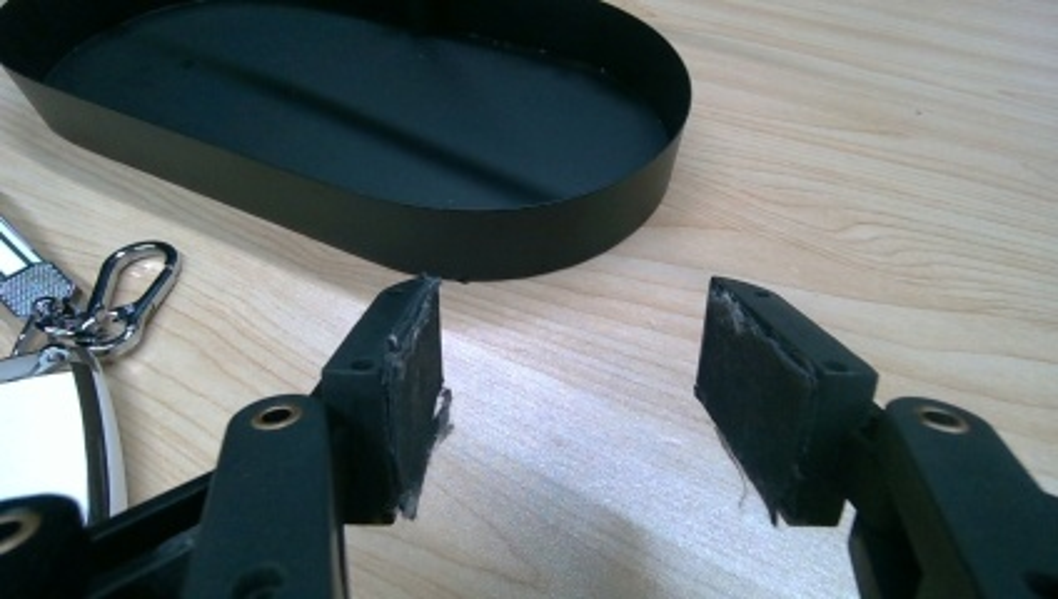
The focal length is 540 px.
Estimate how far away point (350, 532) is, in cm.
12.4
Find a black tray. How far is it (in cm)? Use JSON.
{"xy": [442, 131], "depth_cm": 22.2}
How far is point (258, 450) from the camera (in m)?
0.06
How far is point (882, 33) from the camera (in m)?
0.30
